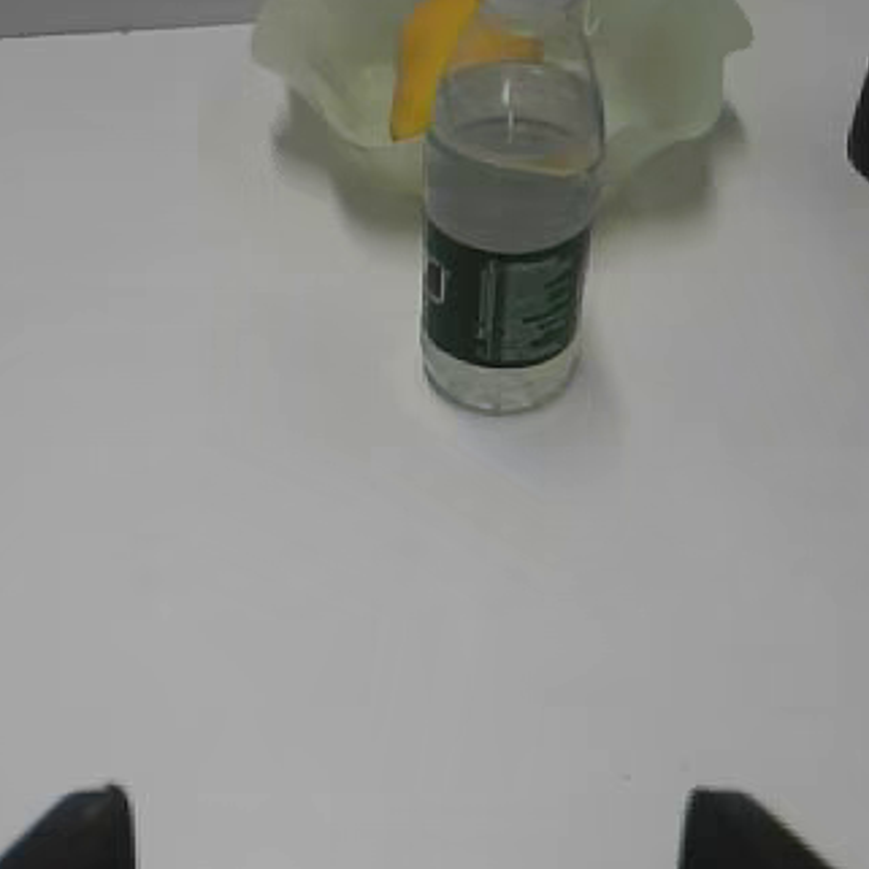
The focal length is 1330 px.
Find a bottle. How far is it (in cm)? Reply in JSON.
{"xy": [518, 117], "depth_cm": 41.4}
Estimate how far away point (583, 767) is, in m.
0.39
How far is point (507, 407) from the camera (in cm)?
49.2
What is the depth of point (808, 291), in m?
0.54
